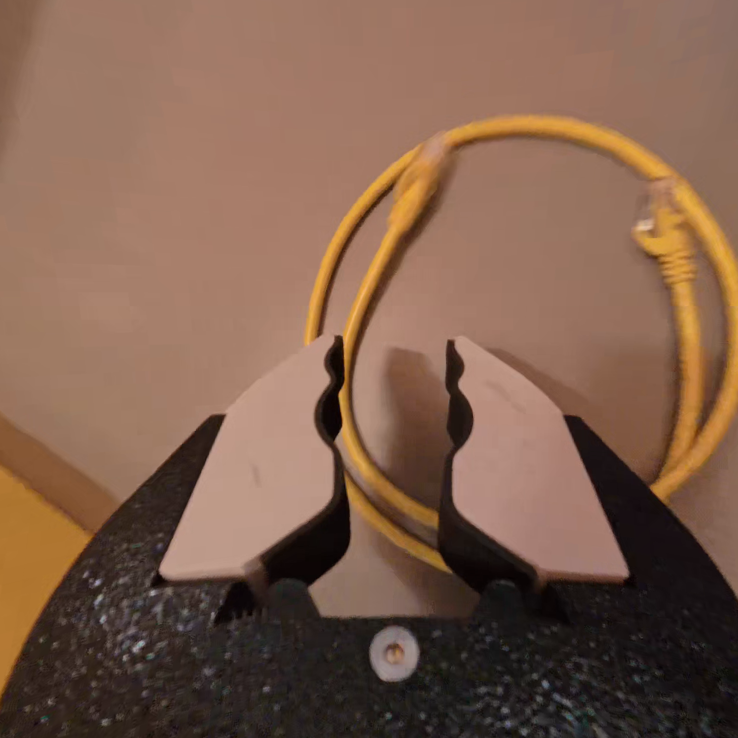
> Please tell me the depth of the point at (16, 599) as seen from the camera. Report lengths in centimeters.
~16 cm
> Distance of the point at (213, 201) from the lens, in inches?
~8 in
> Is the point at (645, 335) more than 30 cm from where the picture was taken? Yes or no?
No
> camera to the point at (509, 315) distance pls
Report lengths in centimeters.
~17 cm
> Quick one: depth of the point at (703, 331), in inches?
~6 in
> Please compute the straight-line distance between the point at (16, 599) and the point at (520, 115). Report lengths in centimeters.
~28 cm
